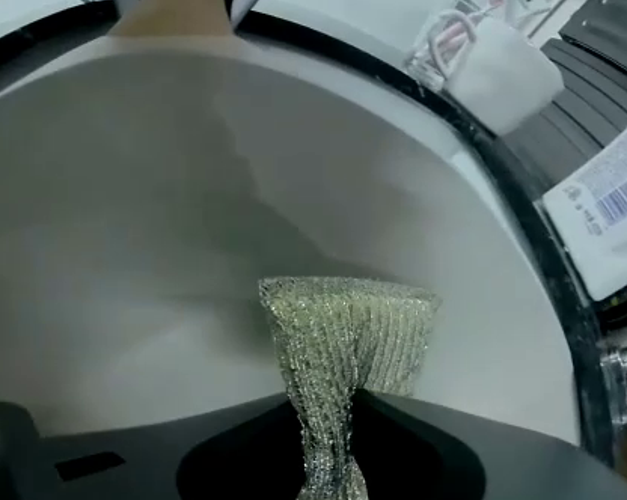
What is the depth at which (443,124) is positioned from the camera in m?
0.169

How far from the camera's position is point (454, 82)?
173mm

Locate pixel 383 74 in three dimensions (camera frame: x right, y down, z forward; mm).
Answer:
(49, -136, 148)

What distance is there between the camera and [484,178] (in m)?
0.145

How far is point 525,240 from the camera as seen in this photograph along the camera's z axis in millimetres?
105

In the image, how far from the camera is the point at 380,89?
15.5cm

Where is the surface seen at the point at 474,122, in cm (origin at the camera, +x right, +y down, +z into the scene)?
(14.3, -12.2, 16.8)

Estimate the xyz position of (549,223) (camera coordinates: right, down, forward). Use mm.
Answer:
(148, -21, 101)

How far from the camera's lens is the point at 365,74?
0.149 metres

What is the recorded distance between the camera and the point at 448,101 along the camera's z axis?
6.26 inches

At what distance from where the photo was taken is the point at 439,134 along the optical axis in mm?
171

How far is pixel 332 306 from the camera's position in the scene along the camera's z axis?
10.3cm
